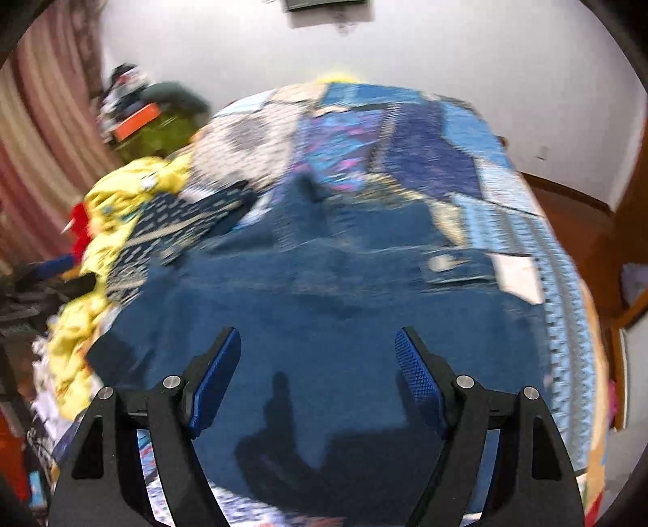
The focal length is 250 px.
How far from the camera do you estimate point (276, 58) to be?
100.5cm

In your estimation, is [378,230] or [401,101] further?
[401,101]

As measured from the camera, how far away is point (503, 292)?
0.214m

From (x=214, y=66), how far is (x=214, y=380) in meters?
1.722

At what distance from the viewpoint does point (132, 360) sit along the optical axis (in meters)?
0.212

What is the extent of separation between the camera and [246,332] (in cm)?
22.2

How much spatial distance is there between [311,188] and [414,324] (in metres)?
0.177

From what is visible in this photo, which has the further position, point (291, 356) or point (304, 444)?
point (291, 356)

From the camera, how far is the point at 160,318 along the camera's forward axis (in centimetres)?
25.7

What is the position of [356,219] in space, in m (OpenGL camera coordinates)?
(0.043, 0.051, -0.260)

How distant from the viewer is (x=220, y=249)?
292 mm

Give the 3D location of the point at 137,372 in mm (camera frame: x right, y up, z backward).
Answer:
(-196, -114, -204)

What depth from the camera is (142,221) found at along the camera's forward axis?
384 millimetres

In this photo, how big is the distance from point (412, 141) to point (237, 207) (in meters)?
0.342

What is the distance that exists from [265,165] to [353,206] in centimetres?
31.0

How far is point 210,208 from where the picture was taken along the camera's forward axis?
0.421 m

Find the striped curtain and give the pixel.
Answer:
(36, 133)

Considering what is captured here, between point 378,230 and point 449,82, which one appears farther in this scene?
point 449,82
